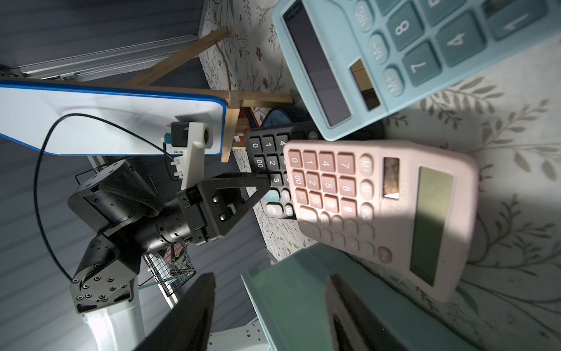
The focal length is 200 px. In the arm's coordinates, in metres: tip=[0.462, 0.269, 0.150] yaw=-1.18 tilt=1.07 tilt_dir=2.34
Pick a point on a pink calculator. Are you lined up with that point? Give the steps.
Pink calculator: at (379, 209)
Going straight down, the gripper lands at: (418, 185)
Offset right in the picture ≈ -0.012 m
Offset up in the picture ≈ -0.039 m
Picture right, in the arm's axes = (cos(yaw), sin(yaw)) = (cos(-1.18), sin(-1.18)) = (0.381, -0.925)
Picture up, in the arm's axes = (-sin(yaw), cos(yaw)) = (0.925, 0.381)
Move = offset right · picture right + offset up · picture up = -0.012 · (0.381, -0.925) + (-0.039) · (0.925, 0.381) = (-0.041, -0.004) m
Goal = tip + move = (0.462, 0.269) + (-0.041, -0.004) = (0.421, 0.265) m
Length of the move = √((-0.041)² + (-0.004)²) = 0.041 m
Lined up (within 0.02 m)? 0.041 ≥ 0.02, so no
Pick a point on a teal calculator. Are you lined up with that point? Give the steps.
Teal calculator: at (394, 51)
Going straight down, the gripper lands at: (418, 185)
Offset right in the picture ≈ -0.049 m
Offset up in the picture ≈ 0.067 m
Picture right, in the arm's axes = (cos(yaw), sin(yaw)) = (cos(-1.18), sin(-1.18)) = (0.381, -0.925)
Picture up, in the arm's axes = (-sin(yaw), cos(yaw)) = (0.925, 0.381)
Move = offset right · picture right + offset up · picture up = -0.049 · (0.381, -0.925) + 0.067 · (0.925, 0.381) = (0.043, 0.071) m
Goal = tip + move = (0.462, 0.269) + (0.043, 0.071) = (0.505, 0.340) m
Length of the move = √(0.043² + 0.071²) = 0.083 m
Lined up (within 0.02 m)? 0.083 ≥ 0.02, so no
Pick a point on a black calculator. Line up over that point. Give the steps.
Black calculator: at (267, 151)
Going straight down, the gripper lands at: (418, 185)
Offset right in the picture ≈ -0.127 m
Offset up in the picture ≈ -0.042 m (measured in the arm's xy plane; from this camera angle, the point appears above the landing spot)
Picture right, in the arm's axes = (cos(yaw), sin(yaw)) = (cos(-1.18), sin(-1.18)) = (0.381, -0.925)
Picture up, in the arm's axes = (-sin(yaw), cos(yaw)) = (0.925, 0.381)
Move = offset right · picture right + offset up · picture up = -0.127 · (0.381, -0.925) + (-0.042) · (0.925, 0.381) = (-0.087, 0.101) m
Goal = tip + move = (0.462, 0.269) + (-0.087, 0.101) = (0.375, 0.370) m
Length of the move = √((-0.087)² + 0.101²) = 0.133 m
Lined up before moving (within 0.02 m)? 0.133 ≥ 0.02, so no
